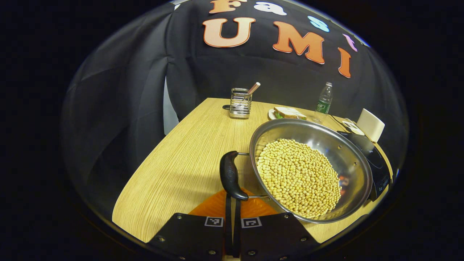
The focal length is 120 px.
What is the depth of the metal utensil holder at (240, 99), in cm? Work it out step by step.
True size ≈ 7.2 cm
Opposite edges: (230, 102), (251, 104)
Apparent size = √((251 − 230)² + (104 − 102)²) = 21 px
Distance from the camera = focal length × true size ÷ apparent size = 120 × 7.2 ÷ 21 = 41.1 cm
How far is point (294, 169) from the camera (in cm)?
19.9
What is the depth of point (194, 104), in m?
0.813
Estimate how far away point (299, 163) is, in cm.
21.2
